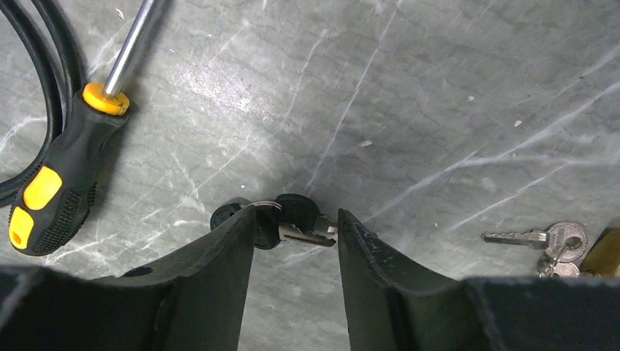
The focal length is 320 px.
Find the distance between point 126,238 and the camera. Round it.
18 centimetres
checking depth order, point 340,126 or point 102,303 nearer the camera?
point 102,303
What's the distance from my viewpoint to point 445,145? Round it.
14 centimetres
